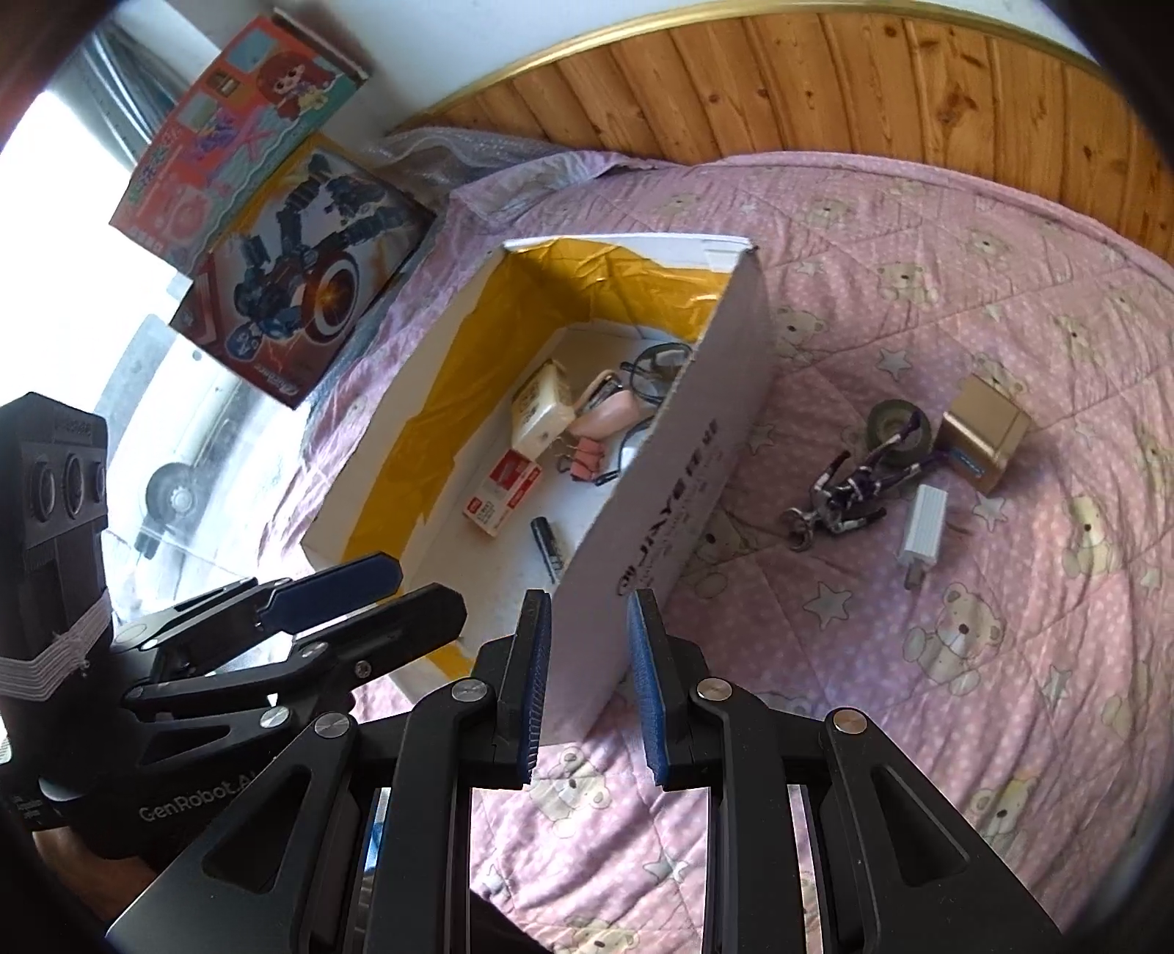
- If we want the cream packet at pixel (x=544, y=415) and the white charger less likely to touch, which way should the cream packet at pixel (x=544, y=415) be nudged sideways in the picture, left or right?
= left
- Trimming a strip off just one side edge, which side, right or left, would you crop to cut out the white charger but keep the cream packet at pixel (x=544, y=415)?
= right
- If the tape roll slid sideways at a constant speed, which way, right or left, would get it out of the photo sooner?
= right
